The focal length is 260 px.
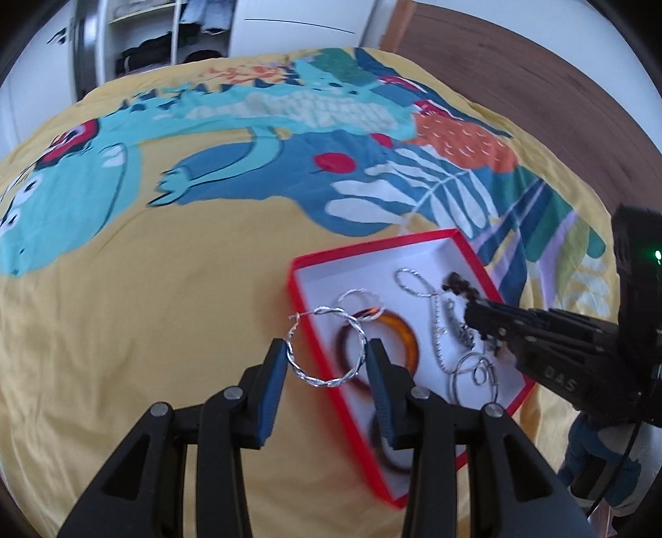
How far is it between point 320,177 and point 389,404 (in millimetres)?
289

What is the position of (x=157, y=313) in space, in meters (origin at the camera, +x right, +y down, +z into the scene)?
(-0.142, 0.029, 0.178)

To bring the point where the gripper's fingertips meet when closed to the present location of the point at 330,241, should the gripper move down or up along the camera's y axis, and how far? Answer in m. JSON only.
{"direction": "up", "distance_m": 0.073}

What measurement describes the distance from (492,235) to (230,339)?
37.5 cm

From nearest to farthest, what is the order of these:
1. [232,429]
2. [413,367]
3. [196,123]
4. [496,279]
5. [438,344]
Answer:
[232,429] < [413,367] < [438,344] < [496,279] < [196,123]

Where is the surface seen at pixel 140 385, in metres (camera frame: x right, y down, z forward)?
(-0.147, 0.084, 0.146)

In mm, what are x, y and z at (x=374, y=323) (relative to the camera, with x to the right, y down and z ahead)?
(41, 39, 218)

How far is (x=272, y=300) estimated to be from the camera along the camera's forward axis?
0.207 metres

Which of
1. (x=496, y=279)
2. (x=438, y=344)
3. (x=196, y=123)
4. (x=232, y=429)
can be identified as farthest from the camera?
(x=196, y=123)

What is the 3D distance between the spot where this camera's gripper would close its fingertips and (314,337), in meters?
0.042

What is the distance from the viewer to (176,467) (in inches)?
1.91

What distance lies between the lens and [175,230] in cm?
21.9

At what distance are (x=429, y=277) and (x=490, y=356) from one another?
0.380 ft

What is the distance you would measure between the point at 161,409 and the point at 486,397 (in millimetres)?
276

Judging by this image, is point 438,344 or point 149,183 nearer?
point 438,344

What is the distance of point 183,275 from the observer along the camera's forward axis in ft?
0.653

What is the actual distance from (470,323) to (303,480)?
16.7cm

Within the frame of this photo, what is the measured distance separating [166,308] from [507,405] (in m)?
0.341

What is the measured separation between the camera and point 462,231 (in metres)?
0.313

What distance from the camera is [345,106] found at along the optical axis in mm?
477

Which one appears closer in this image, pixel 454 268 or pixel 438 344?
pixel 438 344

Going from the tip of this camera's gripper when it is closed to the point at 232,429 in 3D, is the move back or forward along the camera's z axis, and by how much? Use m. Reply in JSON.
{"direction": "back", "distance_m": 0.070}

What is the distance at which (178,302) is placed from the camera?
0.187m

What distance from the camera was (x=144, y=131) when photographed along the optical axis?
30.4cm

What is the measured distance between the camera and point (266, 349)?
18.6 centimetres

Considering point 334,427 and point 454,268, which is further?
point 454,268

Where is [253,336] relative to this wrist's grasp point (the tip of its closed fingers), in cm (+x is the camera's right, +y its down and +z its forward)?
(-5.7, 1.0, 5.9)
